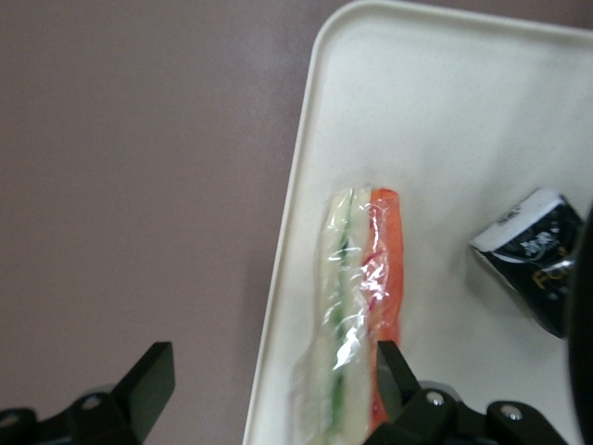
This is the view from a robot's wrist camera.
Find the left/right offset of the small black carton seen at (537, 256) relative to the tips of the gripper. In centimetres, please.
14.1 cm right, roughly.
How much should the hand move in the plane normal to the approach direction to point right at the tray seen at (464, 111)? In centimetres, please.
The in-plane displacement from the gripper axis to the tray seen at (464, 111) amounts to 10.8 cm right and 11.2 cm up.
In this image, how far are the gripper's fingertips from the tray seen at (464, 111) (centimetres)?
Roughly 17.2 cm.
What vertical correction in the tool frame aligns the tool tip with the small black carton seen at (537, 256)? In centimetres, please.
In the gripper frame, the vertical correction needed to align with the small black carton seen at (537, 256) is 2.9 cm up.
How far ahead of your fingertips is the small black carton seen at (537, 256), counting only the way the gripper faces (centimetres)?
The small black carton seen at (537, 256) is 4.7 cm ahead.
